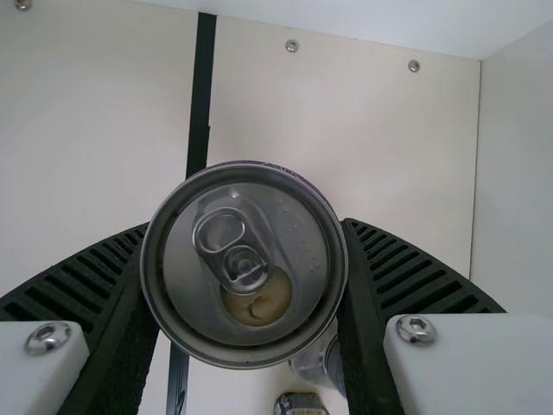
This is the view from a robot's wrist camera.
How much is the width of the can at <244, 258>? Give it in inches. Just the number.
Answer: 2.1
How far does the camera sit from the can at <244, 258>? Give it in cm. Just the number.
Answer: 8.6
